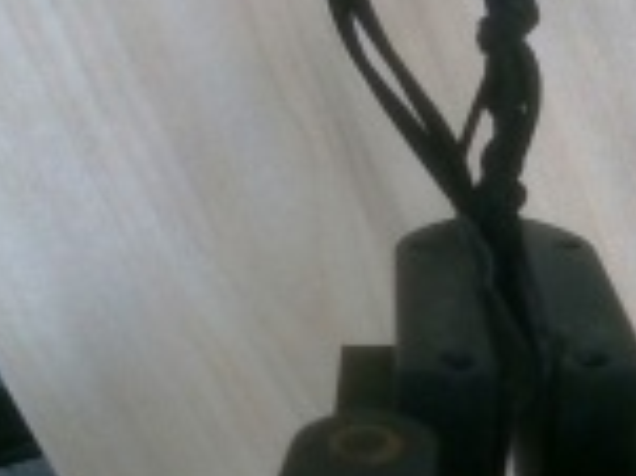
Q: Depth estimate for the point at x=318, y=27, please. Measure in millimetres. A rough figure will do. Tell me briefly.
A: Looks like 153 mm.
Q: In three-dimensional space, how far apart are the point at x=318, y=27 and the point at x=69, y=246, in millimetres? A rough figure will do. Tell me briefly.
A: Somewhere around 60 mm.
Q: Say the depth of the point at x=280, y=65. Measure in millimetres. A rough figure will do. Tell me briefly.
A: Close to 156 mm.
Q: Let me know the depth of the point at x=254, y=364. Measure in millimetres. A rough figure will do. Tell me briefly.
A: Depth: 170 mm.
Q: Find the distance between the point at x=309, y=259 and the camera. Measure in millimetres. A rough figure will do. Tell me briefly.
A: Looks like 163 mm.
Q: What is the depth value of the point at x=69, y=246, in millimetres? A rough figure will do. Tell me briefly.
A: It's 170 mm away.
